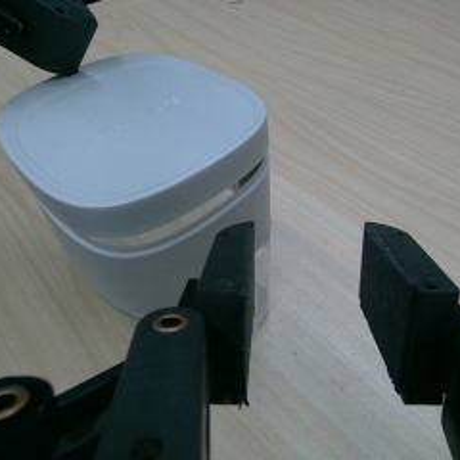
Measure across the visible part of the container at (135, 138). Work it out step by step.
True span ~ 7.1 cm
Edge pixels: (28, 183), (267, 189)
Span in pixels = sqrt((267 - 28)**2 + (189 - 183)**2) = 239 px
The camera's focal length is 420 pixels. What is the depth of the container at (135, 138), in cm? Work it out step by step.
Depth = focal length * true span / span in pixels = 420 * 7.1 / 239 = 12.5 cm
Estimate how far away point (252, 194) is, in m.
0.136
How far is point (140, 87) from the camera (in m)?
0.150
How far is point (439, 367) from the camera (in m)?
0.075
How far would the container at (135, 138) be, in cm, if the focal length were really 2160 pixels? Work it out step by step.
Depth = focal length * true span / span in pixels = 2160 * 7.1 / 239 = 64.2 cm
